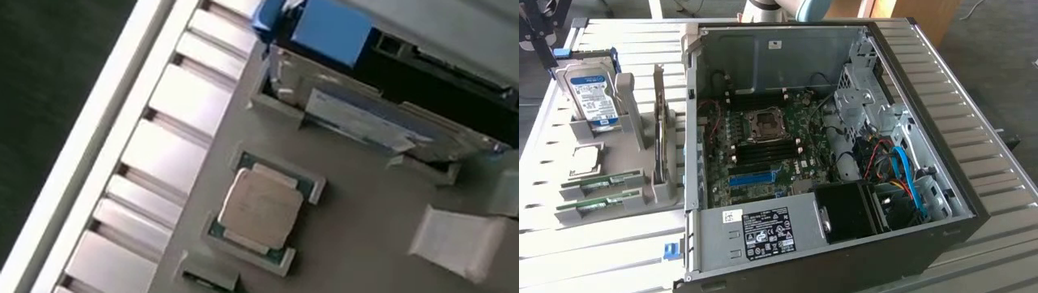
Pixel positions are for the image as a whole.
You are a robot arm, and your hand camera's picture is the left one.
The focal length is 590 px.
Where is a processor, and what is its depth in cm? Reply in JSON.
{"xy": [259, 210], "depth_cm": 35.5}
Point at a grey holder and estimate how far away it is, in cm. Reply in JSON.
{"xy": [379, 274], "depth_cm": 36.7}
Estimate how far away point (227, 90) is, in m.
0.38
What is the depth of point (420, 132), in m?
0.26
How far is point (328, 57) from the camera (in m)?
0.22
